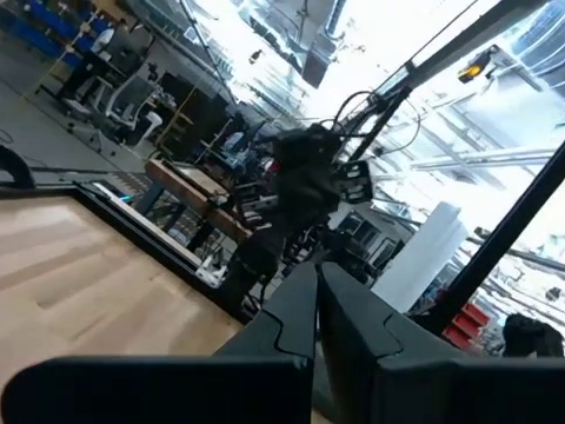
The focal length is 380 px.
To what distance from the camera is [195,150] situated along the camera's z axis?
197.43 inches

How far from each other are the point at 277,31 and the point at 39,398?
5191 mm

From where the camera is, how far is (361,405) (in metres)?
0.07

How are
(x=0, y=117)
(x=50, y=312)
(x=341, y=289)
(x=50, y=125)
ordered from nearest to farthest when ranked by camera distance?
(x=341, y=289), (x=50, y=312), (x=0, y=117), (x=50, y=125)

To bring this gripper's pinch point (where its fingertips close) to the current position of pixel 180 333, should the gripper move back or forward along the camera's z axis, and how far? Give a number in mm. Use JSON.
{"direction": "forward", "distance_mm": 448}

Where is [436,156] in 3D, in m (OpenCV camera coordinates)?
(1.902, -0.692, 4.707)

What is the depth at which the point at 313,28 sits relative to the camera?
436.7cm

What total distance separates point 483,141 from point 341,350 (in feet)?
15.46

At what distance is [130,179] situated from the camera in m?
4.55

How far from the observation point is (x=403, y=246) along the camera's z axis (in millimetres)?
4881

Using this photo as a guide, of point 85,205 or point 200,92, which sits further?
point 200,92

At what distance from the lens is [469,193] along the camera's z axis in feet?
15.63

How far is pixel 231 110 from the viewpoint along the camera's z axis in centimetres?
496.6

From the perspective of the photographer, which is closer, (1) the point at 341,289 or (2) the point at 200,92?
(1) the point at 341,289

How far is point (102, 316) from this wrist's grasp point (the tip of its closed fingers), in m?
0.44

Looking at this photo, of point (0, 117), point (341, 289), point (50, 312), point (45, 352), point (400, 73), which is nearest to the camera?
point (341, 289)

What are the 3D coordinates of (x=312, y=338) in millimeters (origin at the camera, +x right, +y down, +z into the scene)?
(5, 22, 65)

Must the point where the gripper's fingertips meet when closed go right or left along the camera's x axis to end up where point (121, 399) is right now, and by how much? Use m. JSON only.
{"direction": "left", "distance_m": 0.025}

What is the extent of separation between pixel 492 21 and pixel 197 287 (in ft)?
7.96

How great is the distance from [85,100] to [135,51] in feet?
2.97

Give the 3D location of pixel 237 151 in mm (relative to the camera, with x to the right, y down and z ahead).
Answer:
(-413, -554, 3501)

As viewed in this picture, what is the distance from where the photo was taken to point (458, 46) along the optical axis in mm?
2527

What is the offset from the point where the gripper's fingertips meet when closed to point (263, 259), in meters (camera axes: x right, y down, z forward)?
(-0.049, 0.075, 0.652)

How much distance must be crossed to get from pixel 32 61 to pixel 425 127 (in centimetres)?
485.4

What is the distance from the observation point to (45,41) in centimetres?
456.9

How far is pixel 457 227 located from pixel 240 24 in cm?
371.9
